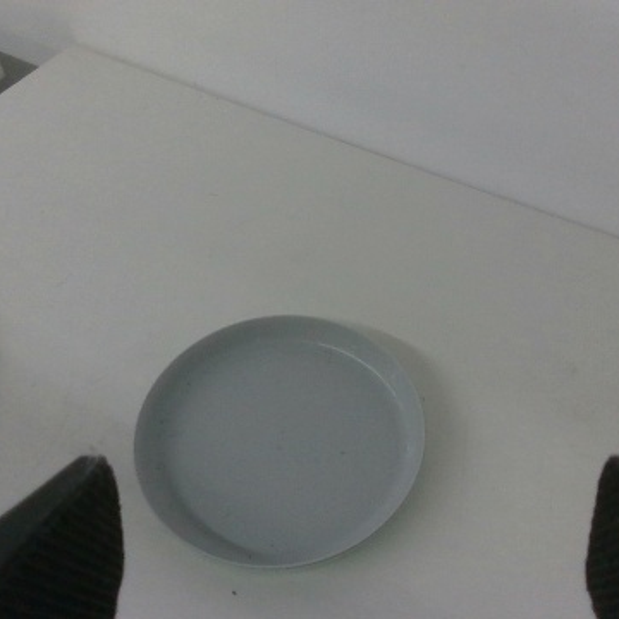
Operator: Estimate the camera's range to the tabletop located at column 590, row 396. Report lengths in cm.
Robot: It's roughly 53.1 cm from the lens.
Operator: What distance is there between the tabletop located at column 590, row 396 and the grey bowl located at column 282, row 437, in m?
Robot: approx 0.211 m
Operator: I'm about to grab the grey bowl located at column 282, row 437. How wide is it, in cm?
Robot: 18.8 cm or so.
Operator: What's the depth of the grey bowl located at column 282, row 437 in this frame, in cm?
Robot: Roughly 51.5 cm from the viewpoint.
